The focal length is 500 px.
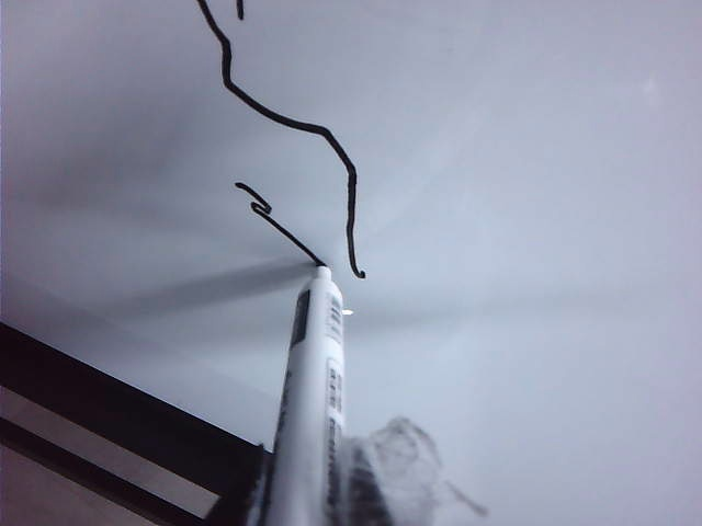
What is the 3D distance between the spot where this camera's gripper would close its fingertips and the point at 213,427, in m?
0.275

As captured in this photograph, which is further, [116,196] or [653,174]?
[116,196]

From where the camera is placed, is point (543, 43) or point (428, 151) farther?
point (428, 151)

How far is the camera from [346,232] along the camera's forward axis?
0.174 meters

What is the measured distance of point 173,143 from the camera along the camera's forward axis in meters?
0.172

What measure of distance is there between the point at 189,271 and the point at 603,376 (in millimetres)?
171

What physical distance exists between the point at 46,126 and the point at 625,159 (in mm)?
196

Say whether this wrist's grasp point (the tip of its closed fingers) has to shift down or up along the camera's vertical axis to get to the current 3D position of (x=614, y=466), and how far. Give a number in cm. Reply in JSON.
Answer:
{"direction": "down", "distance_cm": 4.7}

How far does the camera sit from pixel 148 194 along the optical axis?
19.5cm

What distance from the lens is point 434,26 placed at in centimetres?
11.8

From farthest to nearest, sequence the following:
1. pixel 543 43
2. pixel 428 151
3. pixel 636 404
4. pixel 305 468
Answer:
pixel 636 404
pixel 428 151
pixel 543 43
pixel 305 468

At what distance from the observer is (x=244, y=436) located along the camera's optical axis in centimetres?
33.6

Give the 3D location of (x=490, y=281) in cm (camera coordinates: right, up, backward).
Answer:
(4.4, -0.6, -16.3)

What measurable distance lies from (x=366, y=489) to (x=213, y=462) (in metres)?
0.282

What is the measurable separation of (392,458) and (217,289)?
0.154 m

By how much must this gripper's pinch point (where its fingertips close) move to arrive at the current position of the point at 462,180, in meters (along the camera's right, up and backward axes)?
(0.039, 0.061, -0.048)

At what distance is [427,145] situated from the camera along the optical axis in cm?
14.0

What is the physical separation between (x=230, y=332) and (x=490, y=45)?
18.3 cm

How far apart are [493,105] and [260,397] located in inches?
8.62

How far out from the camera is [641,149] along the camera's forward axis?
0.120m

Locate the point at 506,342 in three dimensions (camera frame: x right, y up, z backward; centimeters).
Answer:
(5.4, -2.9, -18.0)

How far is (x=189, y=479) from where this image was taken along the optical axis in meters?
0.324

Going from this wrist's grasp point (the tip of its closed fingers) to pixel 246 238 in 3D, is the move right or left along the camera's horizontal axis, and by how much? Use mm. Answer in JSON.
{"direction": "left", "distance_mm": 34}

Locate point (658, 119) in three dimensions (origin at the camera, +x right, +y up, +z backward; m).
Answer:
(0.069, 0.032, -0.115)

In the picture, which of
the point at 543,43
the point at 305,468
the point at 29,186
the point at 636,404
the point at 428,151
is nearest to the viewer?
the point at 305,468

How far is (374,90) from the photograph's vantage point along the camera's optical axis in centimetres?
13.4
